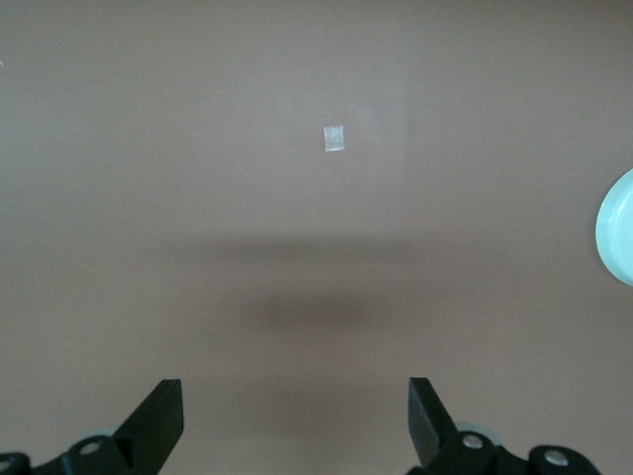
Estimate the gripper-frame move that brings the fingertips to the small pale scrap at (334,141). 3 centimeters to the right, 16 centimeters up, 34 centimeters forward
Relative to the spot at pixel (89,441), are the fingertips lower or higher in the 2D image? higher
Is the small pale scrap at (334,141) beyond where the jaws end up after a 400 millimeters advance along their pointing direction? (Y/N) N
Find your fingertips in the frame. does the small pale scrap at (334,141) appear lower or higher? higher
